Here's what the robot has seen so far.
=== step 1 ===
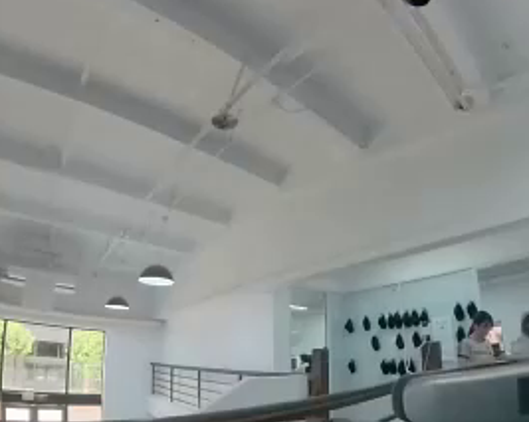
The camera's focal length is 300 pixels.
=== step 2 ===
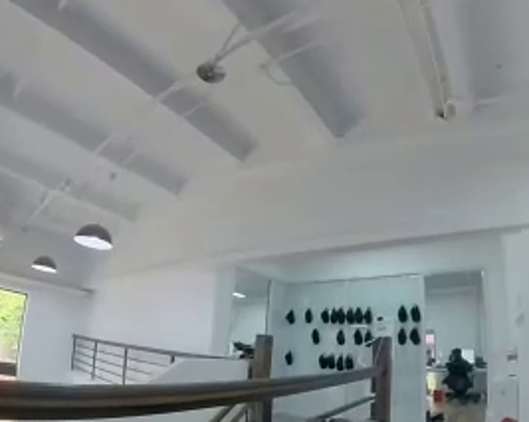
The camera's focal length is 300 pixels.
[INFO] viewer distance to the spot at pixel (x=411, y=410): 10.2 ft
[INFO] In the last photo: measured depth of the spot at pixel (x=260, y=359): 9.6 ft
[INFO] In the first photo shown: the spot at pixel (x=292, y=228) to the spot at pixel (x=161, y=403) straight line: 16.0 ft
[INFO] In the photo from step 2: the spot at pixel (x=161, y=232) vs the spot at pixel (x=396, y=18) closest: the spot at pixel (x=396, y=18)
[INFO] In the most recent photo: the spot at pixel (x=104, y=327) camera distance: 17.0 ft
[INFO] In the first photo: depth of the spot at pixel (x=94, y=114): 10.7 ft
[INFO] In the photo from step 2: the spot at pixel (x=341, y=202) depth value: 10.3 ft
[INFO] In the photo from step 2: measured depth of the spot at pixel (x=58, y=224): 18.4 ft
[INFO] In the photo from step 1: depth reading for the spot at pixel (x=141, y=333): 20.9 ft
